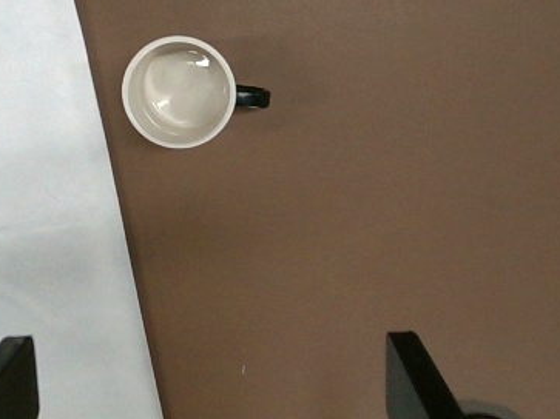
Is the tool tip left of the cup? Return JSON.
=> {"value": false}
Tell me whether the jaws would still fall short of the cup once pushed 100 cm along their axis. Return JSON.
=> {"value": false}
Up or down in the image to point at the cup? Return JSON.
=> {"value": "up"}
